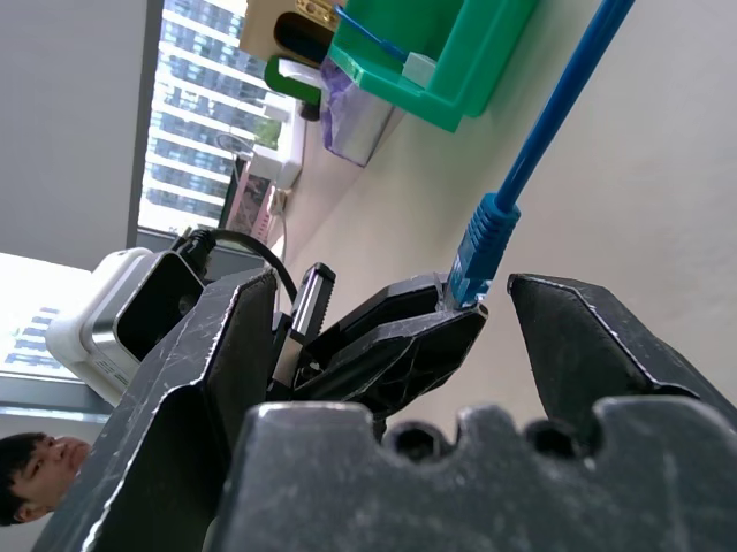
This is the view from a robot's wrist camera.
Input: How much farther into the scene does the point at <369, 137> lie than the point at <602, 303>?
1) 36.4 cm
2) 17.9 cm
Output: 1) 36.4 cm
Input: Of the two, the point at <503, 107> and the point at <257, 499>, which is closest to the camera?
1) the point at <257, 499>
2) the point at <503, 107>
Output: 1) the point at <257, 499>
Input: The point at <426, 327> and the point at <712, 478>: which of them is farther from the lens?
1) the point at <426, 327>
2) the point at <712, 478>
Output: 1) the point at <426, 327>
